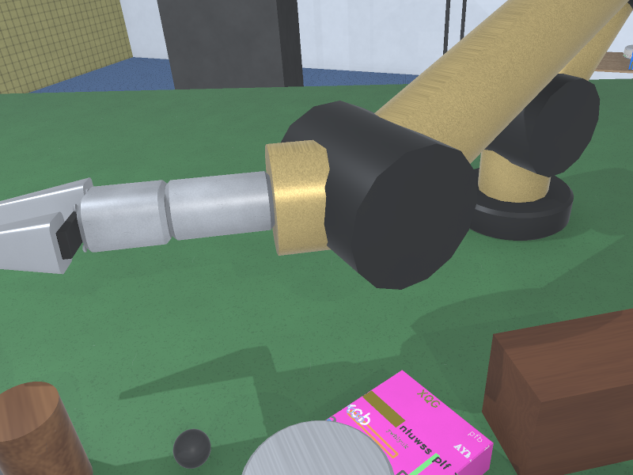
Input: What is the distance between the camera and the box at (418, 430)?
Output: Looks like 13.9in.
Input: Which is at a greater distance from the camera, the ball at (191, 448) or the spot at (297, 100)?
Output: The spot at (297, 100).
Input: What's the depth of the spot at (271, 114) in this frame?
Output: Its depth is about 39.9in.
